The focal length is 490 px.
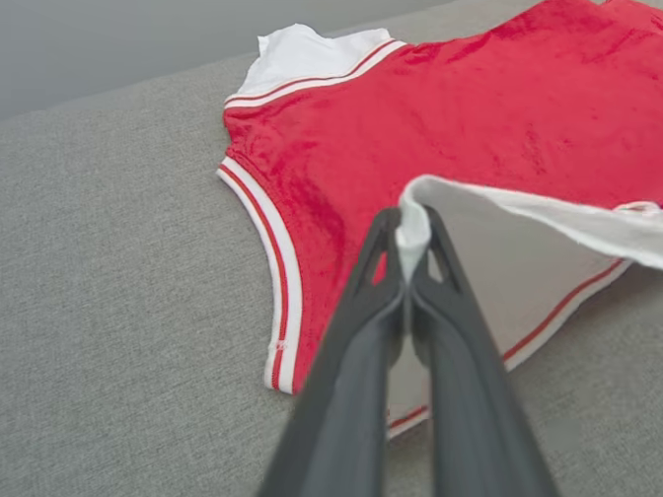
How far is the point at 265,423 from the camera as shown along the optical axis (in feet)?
0.779

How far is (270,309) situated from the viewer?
270 mm

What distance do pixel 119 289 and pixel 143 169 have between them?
0.325 ft

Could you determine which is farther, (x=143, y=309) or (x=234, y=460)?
(x=143, y=309)

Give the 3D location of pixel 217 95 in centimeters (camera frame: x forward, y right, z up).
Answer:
(40.2, -9.5, 12.8)

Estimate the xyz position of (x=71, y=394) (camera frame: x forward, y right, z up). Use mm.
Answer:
(255, -125, -70)

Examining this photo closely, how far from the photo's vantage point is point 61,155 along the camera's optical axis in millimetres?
371

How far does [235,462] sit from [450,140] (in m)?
0.230

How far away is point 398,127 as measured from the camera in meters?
0.338

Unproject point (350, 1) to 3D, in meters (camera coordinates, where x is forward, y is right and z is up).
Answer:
(0.662, 0.026, 0.357)

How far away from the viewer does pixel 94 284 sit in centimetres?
29.2

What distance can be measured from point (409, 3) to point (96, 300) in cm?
61.9

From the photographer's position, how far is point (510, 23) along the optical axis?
403 mm

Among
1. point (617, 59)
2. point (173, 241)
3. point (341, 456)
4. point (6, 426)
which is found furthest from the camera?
point (617, 59)

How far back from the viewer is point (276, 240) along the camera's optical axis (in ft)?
0.950

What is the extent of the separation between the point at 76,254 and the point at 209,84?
0.624 ft

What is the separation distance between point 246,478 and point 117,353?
0.307 ft

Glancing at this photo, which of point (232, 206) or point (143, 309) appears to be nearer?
point (143, 309)

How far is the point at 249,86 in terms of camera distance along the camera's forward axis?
40.2 cm

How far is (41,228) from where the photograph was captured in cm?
32.5

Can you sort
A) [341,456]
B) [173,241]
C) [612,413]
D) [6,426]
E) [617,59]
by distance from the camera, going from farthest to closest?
1. [617,59]
2. [173,241]
3. [6,426]
4. [612,413]
5. [341,456]

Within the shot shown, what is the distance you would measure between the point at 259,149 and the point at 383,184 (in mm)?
89

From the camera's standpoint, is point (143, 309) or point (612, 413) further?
point (143, 309)
